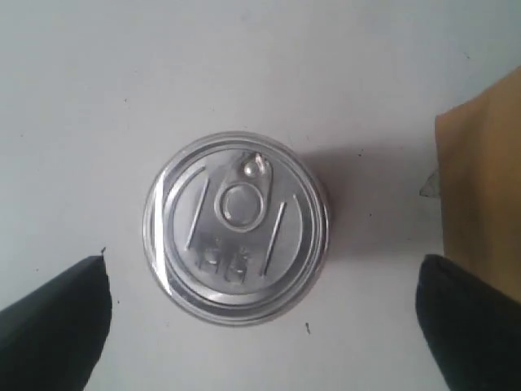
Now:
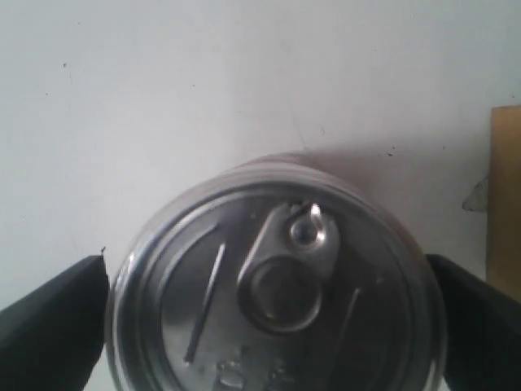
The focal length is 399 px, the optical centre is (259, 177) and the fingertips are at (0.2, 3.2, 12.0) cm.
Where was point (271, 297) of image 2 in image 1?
[235, 208]
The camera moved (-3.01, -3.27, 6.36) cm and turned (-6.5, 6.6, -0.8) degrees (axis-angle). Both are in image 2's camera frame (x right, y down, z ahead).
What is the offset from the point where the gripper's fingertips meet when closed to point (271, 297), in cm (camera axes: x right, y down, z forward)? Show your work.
Match in image 1: (235, 208)
Lens distortion: small
Corrected for the turn = (235, 208) rotated by (6.5, -6.6, 0.8) degrees = (188, 162)
Disparity in y = 162 − 297 = -135 px
Pixels from centre = 162 − 177 = -15 px
Depth = (focal length × move down − pixels from centre × move ahead) ÷ disparity = (399 × (-3.27) − (-15) × 6.36) ÷ (-135) = (-1304.73 − (-95.4)) ÷ (-135) = -1209.33 ÷ (-135) = 9.0 cm
Right of the camera = (x − centre x) × depth ÷ focal length = (271 − 259) × 9.0 ÷ 399 = 0.3 cm
Down from the camera = (y − centre y) × depth ÷ focal length = (297 − 177) × 9.0 ÷ 399 = 2.7 cm
Offset = (right, down, depth) − fingertips = (0.3, 2.7, 9.0) − (0.2, 3.2, 12.0) = (0.1, -0.5, -3.0) cm
Would closing now pinch that exact spot? maybe
